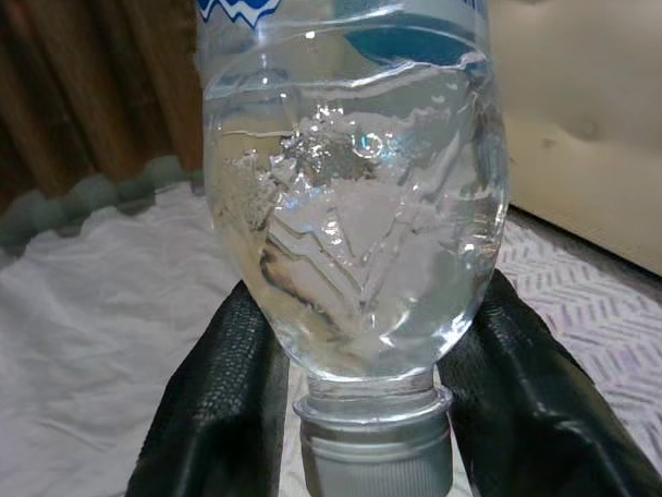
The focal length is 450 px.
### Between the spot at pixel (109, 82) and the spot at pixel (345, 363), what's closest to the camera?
the spot at pixel (345, 363)

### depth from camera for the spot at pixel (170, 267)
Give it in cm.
~76.4 cm

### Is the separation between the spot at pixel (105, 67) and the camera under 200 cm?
yep

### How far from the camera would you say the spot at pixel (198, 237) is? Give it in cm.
~83.4 cm

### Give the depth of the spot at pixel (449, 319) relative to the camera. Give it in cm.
~7.1 cm

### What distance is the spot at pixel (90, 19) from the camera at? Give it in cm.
~82.5 cm

